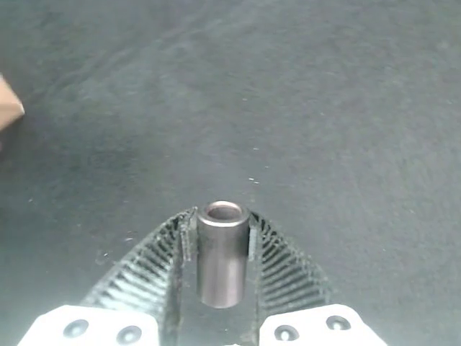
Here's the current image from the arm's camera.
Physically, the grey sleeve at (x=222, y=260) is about 4.2 cm in length.
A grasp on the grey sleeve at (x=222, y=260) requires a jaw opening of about 1.9 cm.
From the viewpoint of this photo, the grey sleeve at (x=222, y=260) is 12.0 cm away.
